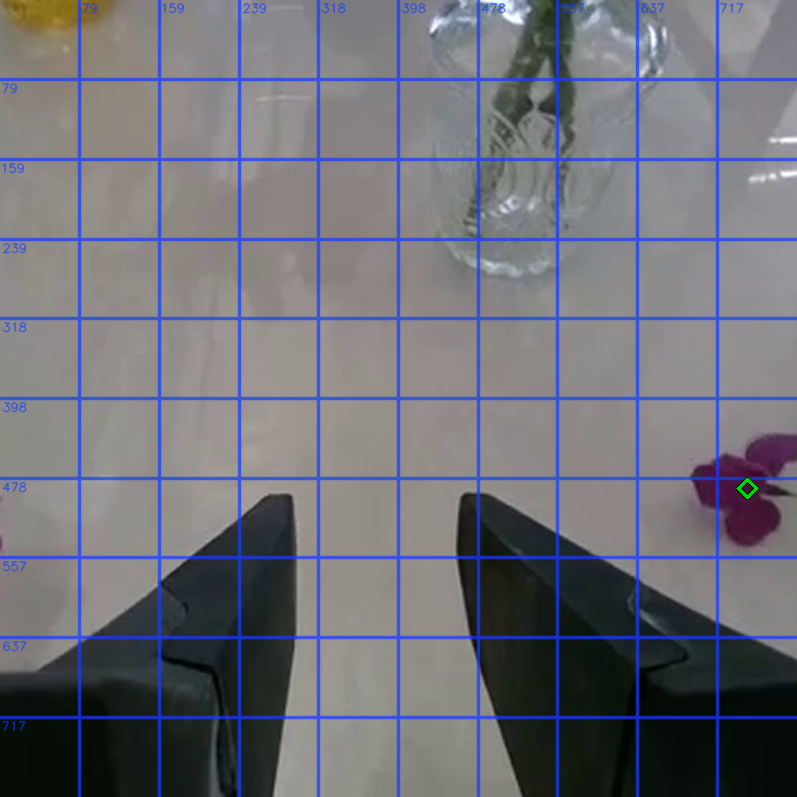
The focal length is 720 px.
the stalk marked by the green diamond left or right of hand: right
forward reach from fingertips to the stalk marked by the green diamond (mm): 82
